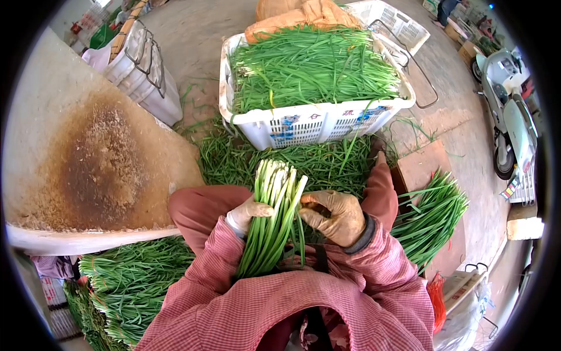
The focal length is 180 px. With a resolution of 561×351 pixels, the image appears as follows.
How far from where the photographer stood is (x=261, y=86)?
59.0 cm

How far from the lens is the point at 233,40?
22.63 inches

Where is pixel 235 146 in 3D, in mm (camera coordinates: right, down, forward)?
(-195, -153, 851)

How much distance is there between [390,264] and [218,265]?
1.014 feet

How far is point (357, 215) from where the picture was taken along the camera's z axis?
0.234 m

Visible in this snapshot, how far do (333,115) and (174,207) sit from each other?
0.535 m

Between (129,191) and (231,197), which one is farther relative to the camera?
(231,197)

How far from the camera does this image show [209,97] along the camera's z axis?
0.921m

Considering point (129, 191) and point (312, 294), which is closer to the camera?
point (312, 294)

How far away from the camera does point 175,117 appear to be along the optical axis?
859 mm

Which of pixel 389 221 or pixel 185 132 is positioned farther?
pixel 185 132

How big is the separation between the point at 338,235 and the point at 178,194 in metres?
0.384

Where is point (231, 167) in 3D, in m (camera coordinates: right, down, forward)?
(-0.204, -0.044, 0.809)

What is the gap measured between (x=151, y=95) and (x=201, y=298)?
2.722 feet

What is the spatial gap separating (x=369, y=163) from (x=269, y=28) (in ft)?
2.437

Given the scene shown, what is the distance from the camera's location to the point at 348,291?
0.722ft

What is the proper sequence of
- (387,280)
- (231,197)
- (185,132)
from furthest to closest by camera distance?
(185,132) → (231,197) → (387,280)

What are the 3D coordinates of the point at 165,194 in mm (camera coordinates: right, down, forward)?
(-306, 47, 432)

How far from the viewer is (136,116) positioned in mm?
383

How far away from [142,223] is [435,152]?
0.966 metres

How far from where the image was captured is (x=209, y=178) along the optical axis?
78.5 centimetres

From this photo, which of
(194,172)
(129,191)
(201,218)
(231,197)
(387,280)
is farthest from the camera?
(194,172)

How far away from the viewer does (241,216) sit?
304mm
